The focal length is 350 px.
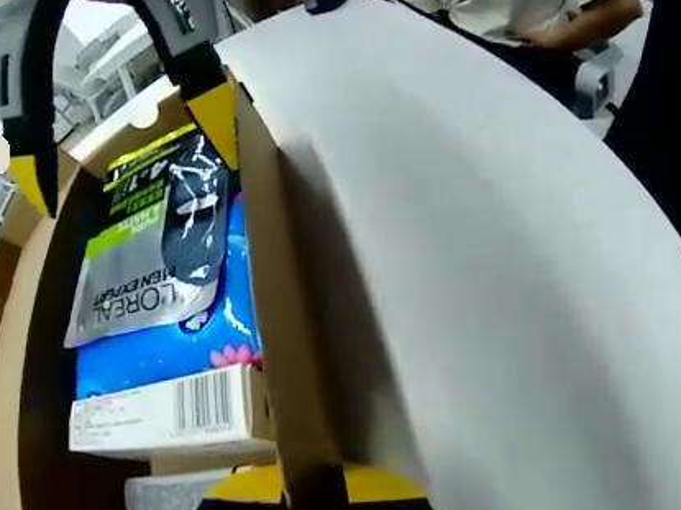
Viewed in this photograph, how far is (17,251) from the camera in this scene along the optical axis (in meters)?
0.258

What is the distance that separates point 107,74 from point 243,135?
6.165 ft

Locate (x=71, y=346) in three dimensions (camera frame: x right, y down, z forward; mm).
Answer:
(-157, 48, 153)

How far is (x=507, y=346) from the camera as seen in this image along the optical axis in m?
0.159

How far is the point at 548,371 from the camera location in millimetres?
146

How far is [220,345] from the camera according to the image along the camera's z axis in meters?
0.135

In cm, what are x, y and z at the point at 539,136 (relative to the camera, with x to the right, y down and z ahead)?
(15.3, -9.7, 22.6)

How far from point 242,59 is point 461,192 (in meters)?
0.413

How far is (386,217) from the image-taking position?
0.725 feet

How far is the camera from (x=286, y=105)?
0.330 meters

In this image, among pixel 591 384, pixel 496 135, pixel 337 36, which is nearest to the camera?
pixel 591 384

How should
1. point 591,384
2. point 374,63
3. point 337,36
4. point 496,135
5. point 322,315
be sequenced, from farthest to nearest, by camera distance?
point 337,36 → point 374,63 → point 496,135 → point 322,315 → point 591,384

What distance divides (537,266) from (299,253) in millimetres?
144

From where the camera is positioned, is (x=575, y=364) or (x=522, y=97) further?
(x=522, y=97)

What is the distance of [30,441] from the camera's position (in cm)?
10.5

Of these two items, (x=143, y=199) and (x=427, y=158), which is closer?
(x=143, y=199)

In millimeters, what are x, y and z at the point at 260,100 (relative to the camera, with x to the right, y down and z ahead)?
(-84, -175, 354)

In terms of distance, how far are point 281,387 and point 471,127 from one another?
0.239m

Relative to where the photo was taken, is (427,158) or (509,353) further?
(427,158)

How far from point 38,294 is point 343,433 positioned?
202mm

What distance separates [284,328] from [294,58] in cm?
39.7

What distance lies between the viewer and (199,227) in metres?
0.168

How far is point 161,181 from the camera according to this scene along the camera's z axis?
19.9 cm
